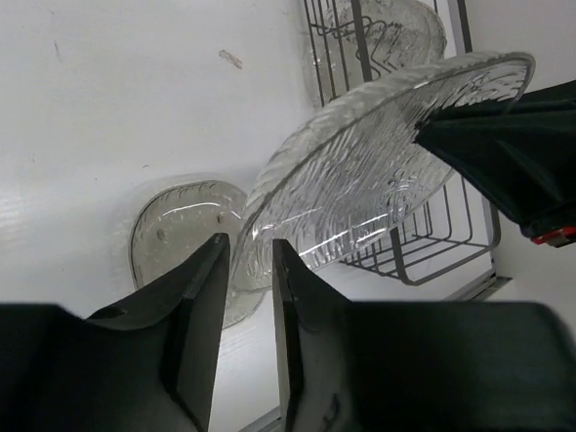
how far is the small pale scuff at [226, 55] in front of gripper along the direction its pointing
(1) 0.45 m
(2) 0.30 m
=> 2
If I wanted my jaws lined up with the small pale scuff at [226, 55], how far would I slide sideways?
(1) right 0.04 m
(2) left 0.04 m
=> 2
